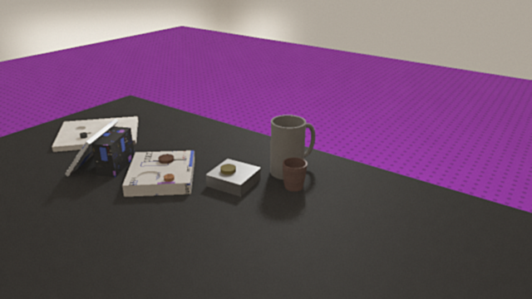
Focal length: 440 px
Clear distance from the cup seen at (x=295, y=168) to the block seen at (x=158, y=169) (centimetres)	17.7 centimeters
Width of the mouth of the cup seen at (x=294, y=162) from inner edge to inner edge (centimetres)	4.3 centimeters
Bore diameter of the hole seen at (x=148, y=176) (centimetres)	4.5 centimeters
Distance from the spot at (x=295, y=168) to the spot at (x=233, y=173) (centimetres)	12.3 centimeters
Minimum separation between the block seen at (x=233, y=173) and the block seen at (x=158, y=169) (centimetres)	2.9 centimeters
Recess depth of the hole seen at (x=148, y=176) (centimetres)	0.4 centimeters
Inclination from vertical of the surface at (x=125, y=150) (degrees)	0 deg
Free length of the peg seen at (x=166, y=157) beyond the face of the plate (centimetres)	0.8 centimeters
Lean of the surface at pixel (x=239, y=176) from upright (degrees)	89 deg
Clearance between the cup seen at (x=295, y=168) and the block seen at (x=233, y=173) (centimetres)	5.0 centimeters
